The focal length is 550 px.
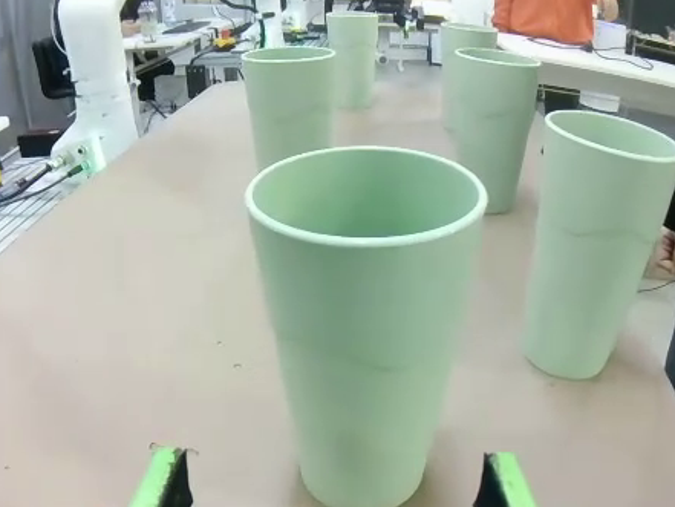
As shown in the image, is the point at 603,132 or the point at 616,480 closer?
the point at 616,480

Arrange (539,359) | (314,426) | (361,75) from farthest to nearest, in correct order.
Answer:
(361,75)
(539,359)
(314,426)

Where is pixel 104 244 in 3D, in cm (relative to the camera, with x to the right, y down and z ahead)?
(-22.9, -1.2, 51.0)

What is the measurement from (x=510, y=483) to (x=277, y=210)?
0.493 feet

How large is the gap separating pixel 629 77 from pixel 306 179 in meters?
1.853

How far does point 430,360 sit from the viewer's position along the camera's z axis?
0.207m

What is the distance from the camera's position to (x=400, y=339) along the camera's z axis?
0.626 ft

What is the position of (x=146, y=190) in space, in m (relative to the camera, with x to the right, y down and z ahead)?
(-0.228, -0.078, 0.630)

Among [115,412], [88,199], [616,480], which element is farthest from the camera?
[88,199]

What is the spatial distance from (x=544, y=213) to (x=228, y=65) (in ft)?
7.556

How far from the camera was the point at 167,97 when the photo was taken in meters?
2.646

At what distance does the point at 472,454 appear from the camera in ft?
0.967

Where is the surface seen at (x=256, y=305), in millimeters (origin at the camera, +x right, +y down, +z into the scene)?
(-63, 40, 423)

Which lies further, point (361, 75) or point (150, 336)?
point (361, 75)

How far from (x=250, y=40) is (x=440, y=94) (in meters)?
1.657

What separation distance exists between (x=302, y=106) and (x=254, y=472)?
33.2cm

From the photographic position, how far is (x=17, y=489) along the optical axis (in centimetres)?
25.4

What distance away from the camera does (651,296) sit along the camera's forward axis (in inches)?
84.57

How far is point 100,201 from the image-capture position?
606mm

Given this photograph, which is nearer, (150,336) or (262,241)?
(262,241)

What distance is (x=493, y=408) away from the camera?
1.074 feet

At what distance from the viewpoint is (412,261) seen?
0.564 feet

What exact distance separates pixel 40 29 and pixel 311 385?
205.67 inches
